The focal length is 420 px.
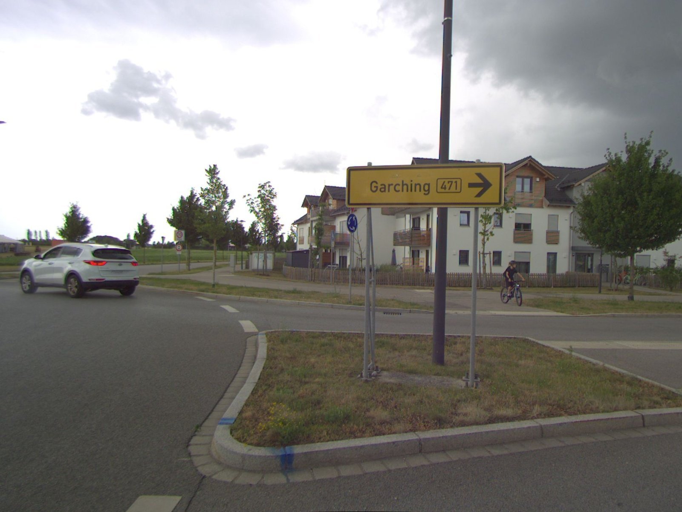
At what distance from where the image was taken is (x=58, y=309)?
9.89 m

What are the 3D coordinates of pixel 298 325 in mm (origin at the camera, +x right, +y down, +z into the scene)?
(-846, 1339, 8474)

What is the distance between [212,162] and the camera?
1936 centimetres

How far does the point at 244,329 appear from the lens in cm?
790

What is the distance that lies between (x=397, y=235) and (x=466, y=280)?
1642cm

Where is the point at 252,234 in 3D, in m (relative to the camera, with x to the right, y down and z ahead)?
(-14.69, -3.40, 70.69)

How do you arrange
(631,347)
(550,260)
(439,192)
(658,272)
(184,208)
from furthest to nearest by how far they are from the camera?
1. (184,208)
2. (550,260)
3. (658,272)
4. (631,347)
5. (439,192)

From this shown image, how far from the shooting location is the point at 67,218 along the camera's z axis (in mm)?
41371

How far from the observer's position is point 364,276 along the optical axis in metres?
27.4

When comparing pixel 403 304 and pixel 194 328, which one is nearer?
pixel 194 328

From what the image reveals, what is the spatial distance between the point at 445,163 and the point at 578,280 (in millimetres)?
28829

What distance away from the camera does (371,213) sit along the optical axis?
501 centimetres

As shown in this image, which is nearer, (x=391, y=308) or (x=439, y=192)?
(x=439, y=192)

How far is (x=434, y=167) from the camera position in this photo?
455 centimetres

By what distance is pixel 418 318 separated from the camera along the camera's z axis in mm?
10250

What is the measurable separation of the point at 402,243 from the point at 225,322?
34873mm

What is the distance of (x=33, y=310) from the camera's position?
9.67m

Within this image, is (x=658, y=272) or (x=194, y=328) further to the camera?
(x=658, y=272)

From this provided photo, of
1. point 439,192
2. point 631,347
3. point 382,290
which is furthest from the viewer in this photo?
point 382,290

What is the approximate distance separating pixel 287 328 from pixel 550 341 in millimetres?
4731

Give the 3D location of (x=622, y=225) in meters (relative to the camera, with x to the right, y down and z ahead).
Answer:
(11.76, -1.22, 16.87)

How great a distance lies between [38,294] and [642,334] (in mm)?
16182

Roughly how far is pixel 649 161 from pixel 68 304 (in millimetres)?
21487
